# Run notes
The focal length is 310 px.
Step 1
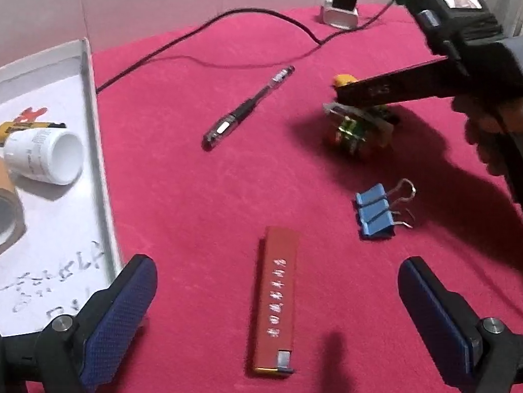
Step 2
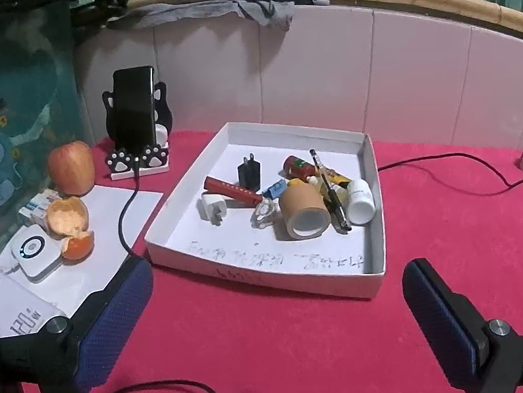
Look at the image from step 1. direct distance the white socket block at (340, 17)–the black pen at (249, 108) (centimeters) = 29.0
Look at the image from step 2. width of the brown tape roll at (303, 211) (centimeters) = 5.0
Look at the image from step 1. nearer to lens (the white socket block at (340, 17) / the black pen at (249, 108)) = black pen
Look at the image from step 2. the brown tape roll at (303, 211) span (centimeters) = 7.4
